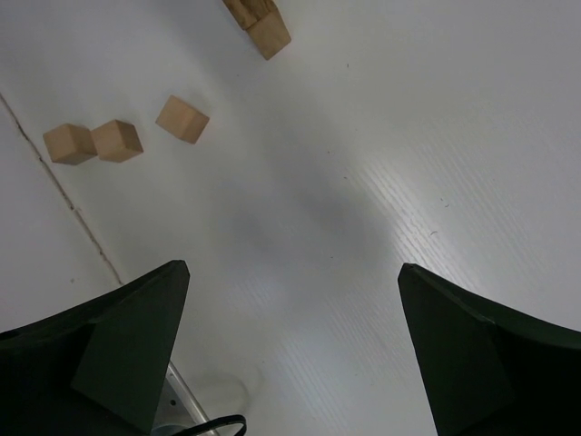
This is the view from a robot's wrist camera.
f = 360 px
measured depth of the tan block at pixel (69, 143): 34 cm
the small light tan wooden cube at pixel (180, 118) width estimate: 4 cm
the small light tan wooden cube at pixel (180, 118) depth estimate: 32 cm
